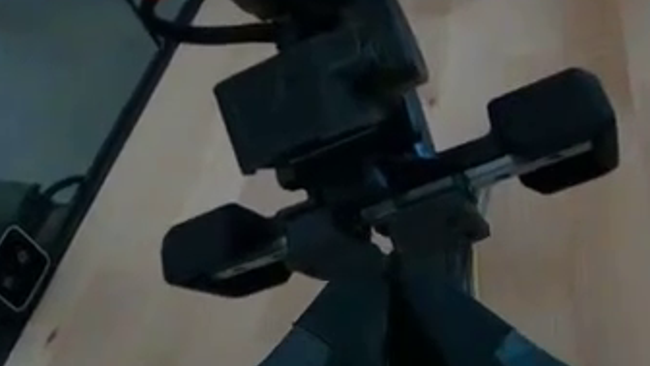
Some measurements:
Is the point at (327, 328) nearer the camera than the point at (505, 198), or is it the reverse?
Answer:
Pretty sure it's the point at (327, 328).
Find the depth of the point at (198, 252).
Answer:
That's 26.7 centimeters.
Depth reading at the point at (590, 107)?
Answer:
The point at (590, 107) sits about 22.0 centimeters away.
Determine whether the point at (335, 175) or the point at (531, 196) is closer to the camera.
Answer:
The point at (335, 175), it seems.
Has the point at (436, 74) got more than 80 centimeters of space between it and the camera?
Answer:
Nope.
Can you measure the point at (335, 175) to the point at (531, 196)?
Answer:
My estimate is 18.6 centimeters.
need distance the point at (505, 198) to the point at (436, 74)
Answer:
It's about 12.9 centimeters.
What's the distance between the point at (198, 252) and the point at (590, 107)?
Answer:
The distance is about 16.4 centimeters.
